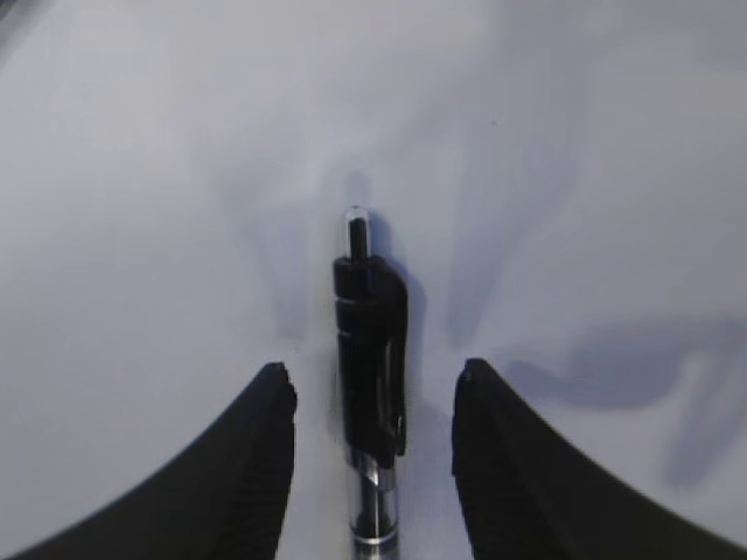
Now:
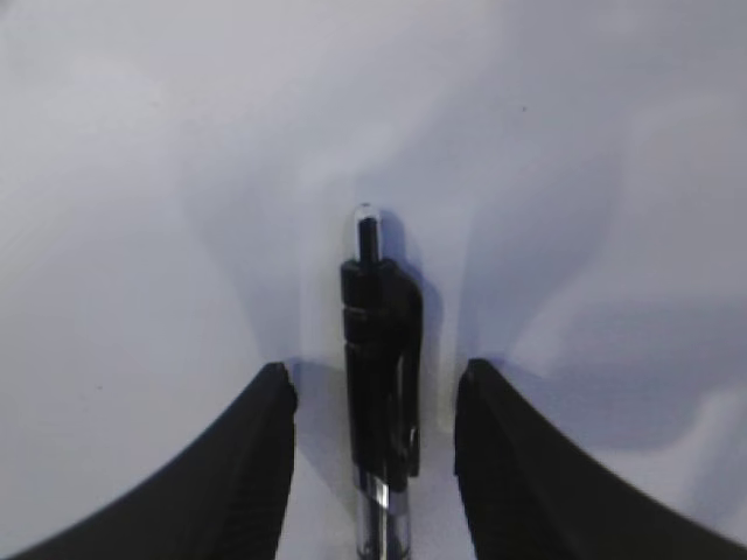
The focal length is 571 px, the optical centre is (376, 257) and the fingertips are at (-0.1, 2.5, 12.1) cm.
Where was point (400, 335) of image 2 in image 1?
[388, 324]
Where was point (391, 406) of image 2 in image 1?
[380, 389]
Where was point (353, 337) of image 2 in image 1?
[345, 326]
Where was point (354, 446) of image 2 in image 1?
[346, 428]
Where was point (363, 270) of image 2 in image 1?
[354, 265]
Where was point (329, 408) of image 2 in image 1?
[323, 392]
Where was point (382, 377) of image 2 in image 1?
[372, 363]
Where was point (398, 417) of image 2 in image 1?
[386, 399]
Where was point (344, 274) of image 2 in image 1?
[337, 269]
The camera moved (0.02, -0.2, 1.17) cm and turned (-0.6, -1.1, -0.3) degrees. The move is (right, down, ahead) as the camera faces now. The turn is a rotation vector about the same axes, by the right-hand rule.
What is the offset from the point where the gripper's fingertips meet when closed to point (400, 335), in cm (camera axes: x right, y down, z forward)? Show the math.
Same point in image 1: (388, 324)
Lens distortion: small
With the camera's turn undone = (388, 324) rotated by (0.6, 1.1, 0.3) degrees = (399, 318)
Parallax in y = 318 − 335 = -17 px
Pixels from centre = 318 − 257 = 61 px
Depth = (focal length × move down − pixels from centre × move ahead) / parallax = (571 × (-0.2) − 61 × 1.17) / (-17) = (-114.2 − 71.37) / (-17) = -185.57 / (-17) = 10.9 cm
Right of the camera = (x − centre x) × depth / focal length = (400 − 376) × 10.9 / 571 = 0.5 cm
Down from the camera = (y − centre y) × depth / focal length = (335 − 257) × 10.9 / 571 = 1.5 cm
Offset = (right, down, depth) − fingertips = (0.5, 1.5, 10.9) − (-0.1, 2.5, 12.1) = (0.6, -1.0, -1.2) cm
If I closed now, would that point be between the fingertips? maybe
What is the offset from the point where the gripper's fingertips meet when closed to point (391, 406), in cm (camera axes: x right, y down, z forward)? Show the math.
Same point in image 1: (380, 389)
Lens distortion: small
With the camera's turn undone = (380, 389) rotated by (0.6, 1.1, 0.3) degrees = (390, 383)
Parallax in y = 383 − 406 = -23 px
Pixels from centre = 383 − 257 = 126 px
Depth = (focal length × move down − pixels from centre × move ahead) / parallax = (571 × (-0.2) − 126 × 1.17) / (-23) = (-114.2 − 147.42) / (-23) = -261.62 / (-23) = 11.4 cm
Right of the camera = (x − centre x) × depth / focal length = (391 − 376) × 11.4 / 571 = 0.3 cm
Down from the camera = (y − centre y) × depth / focal length = (406 − 257) × 11.4 / 571 = 3.0 cm
Offset = (right, down, depth) − fingertips = (0.3, 3.0, 11.4) − (-0.1, 2.5, 12.1) = (0.4, 0.5, -0.7) cm
If I closed now, would that point be between the fingertips? yes
